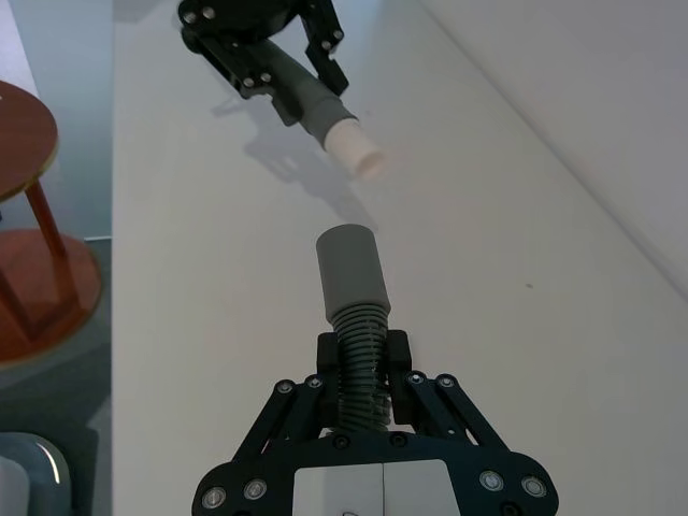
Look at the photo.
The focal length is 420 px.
Now determine: the dark cuff at (353,273) or the round wooden stool at (22,140), which is farther from the camera?
1. the dark cuff
2. the round wooden stool
Answer: 2. the round wooden stool
Estimate the camera's range to point (81,276).
1. 1.57 meters
2. 2.28 meters
3. 1.08 meters
4. 0.75 meters
Answer: 3. 1.08 meters
Please identify which of point (46,497) and point (631,263) is nearest the camera.
1. point (46,497)
2. point (631,263)
Answer: 2. point (631,263)
Give me the depth of point (444,72).
1. 1.00 meters
2. 0.53 meters
Answer: 2. 0.53 meters
